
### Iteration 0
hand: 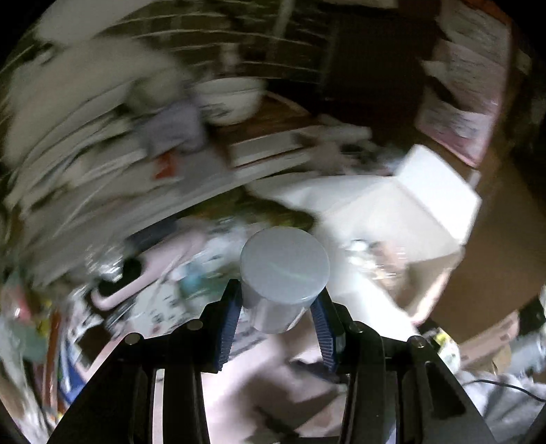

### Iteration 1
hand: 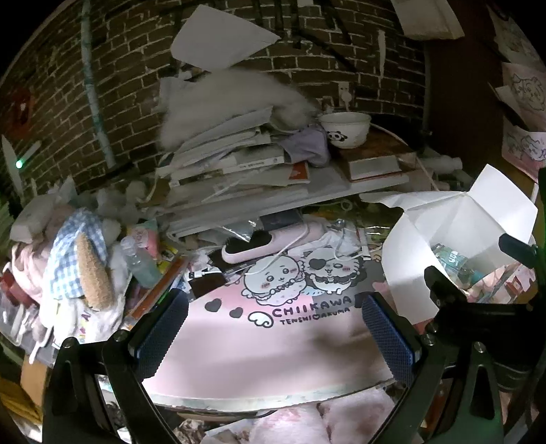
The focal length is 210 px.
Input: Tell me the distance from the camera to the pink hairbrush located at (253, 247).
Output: 38 cm
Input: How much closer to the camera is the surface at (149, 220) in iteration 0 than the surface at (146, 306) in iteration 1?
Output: 5 cm
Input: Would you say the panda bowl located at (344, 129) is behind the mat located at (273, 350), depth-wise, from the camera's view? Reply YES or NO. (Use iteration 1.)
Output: YES
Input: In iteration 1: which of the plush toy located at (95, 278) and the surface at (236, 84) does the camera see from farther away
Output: The surface at (236, 84)
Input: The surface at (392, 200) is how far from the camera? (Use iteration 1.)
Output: 29 cm
